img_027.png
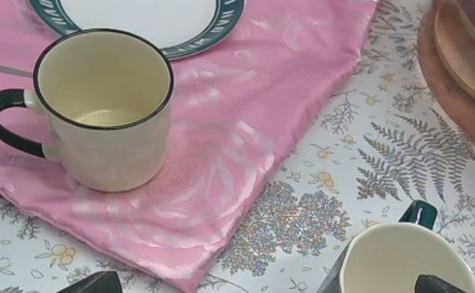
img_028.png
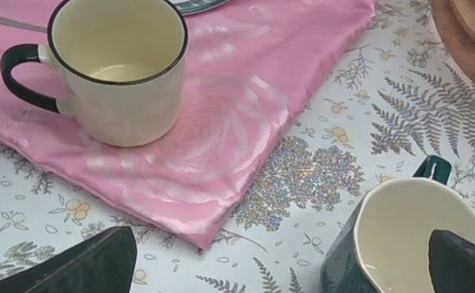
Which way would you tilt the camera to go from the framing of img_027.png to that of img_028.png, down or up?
down

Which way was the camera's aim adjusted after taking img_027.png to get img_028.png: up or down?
down

